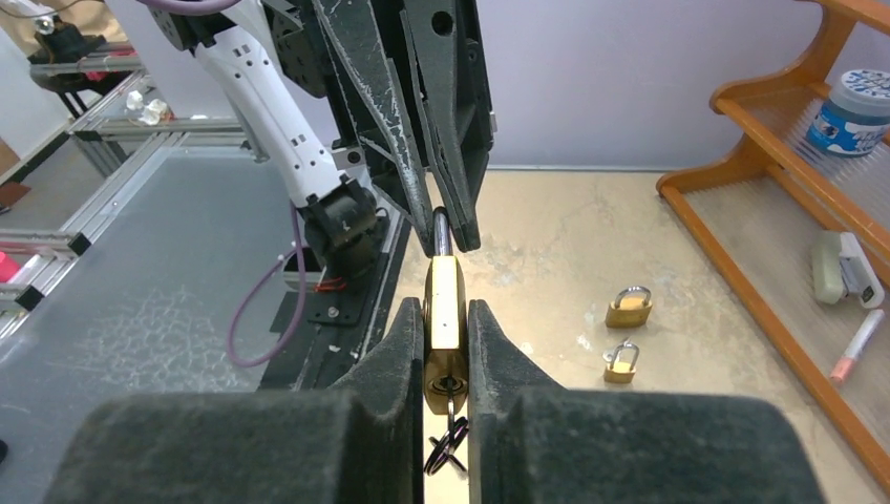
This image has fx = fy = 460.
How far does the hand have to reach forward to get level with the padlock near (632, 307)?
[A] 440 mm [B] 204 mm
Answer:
[B]
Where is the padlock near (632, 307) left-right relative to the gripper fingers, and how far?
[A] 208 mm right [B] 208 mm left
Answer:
[A]
